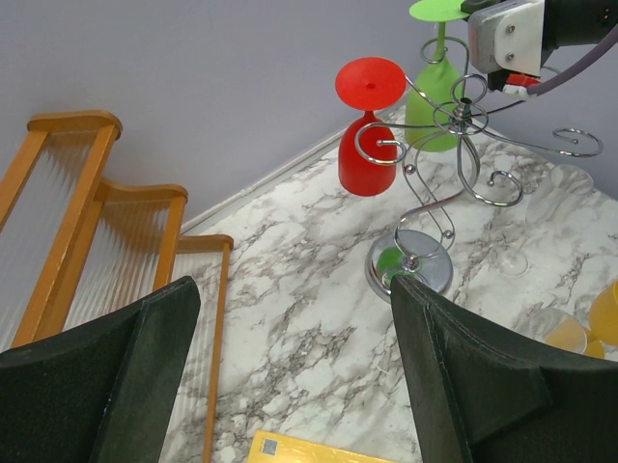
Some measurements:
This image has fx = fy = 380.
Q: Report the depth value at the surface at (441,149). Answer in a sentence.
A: That's 0.526 metres.
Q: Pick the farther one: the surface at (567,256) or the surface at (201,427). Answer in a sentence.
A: The surface at (567,256) is further.
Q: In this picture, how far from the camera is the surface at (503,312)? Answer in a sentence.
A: Its depth is about 0.606 metres.
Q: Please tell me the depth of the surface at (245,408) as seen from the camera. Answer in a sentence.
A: That's 0.541 metres.
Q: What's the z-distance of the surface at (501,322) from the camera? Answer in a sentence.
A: It's roughly 0.597 metres from the lens.
